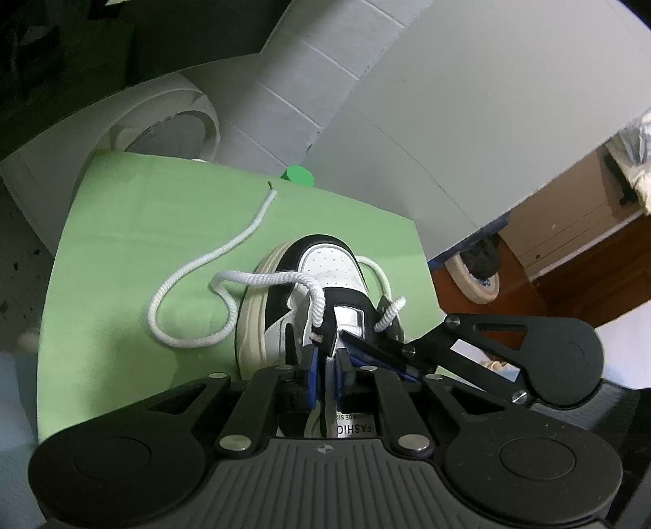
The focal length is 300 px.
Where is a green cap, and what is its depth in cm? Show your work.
Location: (295, 173)
Endpoints: (285, 170), (314, 179)
Size in the image = sqrt((314 - 285)**2 + (179 - 170)**2) = 30 px
True size ~ 4.6 cm
Depth = focal length * true size / size in the image = 300 * 4.6 / 30 = 46.0 cm
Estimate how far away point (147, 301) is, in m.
0.210
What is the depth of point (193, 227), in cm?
25.8
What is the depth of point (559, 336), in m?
0.109
